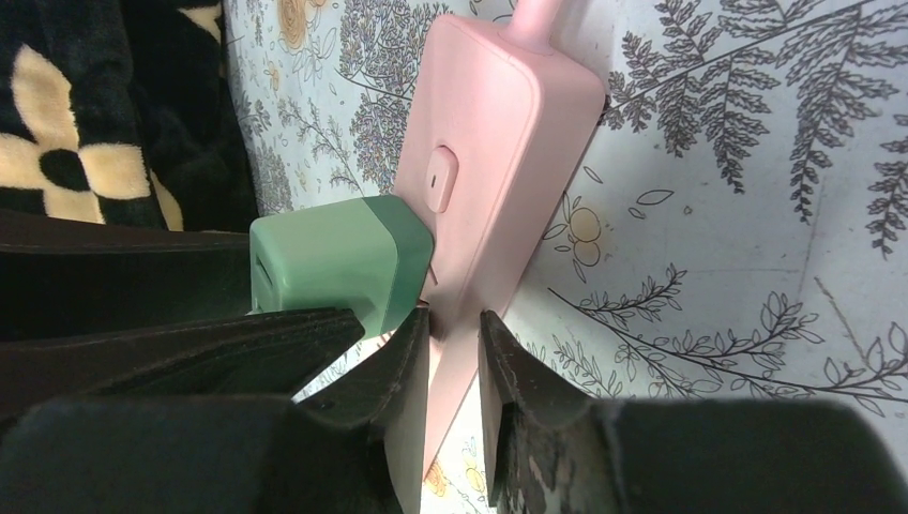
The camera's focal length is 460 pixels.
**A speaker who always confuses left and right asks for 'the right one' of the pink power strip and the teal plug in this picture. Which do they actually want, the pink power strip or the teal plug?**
The teal plug

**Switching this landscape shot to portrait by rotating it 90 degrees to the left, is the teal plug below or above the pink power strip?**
Below

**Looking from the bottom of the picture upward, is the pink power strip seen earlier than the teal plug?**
No

